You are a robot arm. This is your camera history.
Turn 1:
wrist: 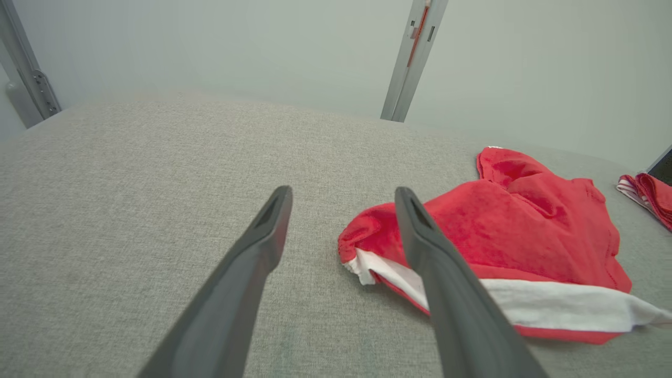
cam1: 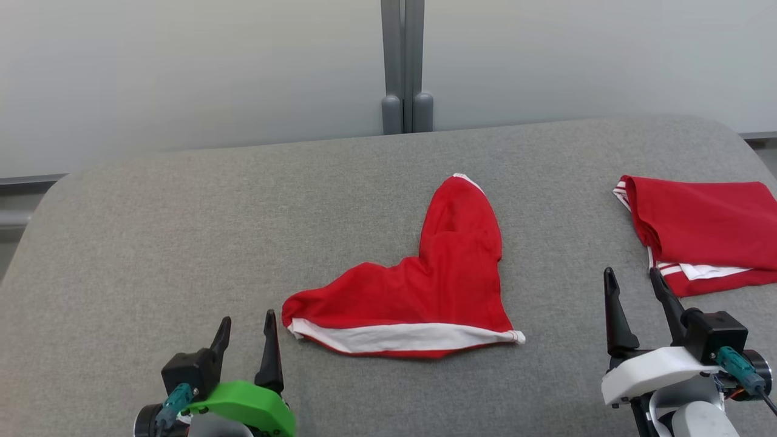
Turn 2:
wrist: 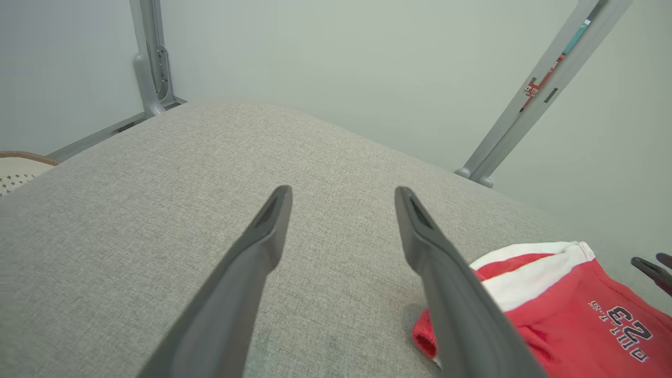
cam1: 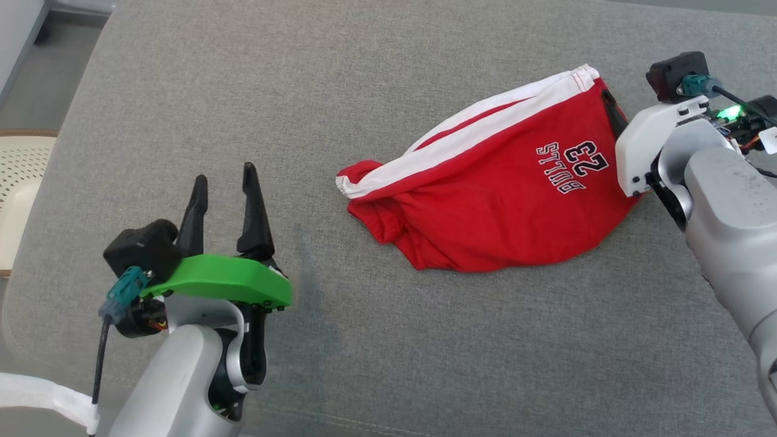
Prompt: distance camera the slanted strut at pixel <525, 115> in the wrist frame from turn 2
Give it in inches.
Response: I'd estimate 23.0 inches.

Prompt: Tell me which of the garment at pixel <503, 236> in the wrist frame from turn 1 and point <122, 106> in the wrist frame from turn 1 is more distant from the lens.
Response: Point <122, 106> in the wrist frame from turn 1 is further away.

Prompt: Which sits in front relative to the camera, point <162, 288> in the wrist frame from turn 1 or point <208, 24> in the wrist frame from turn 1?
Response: Going with point <162, 288> in the wrist frame from turn 1.

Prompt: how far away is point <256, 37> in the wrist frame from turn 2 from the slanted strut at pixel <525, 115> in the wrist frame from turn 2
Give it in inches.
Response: Roughly 27.7 inches in a straight line.

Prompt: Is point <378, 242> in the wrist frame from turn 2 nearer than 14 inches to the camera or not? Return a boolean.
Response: true

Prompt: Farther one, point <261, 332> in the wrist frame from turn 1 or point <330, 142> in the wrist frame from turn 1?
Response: Point <330, 142> in the wrist frame from turn 1 is deeper.

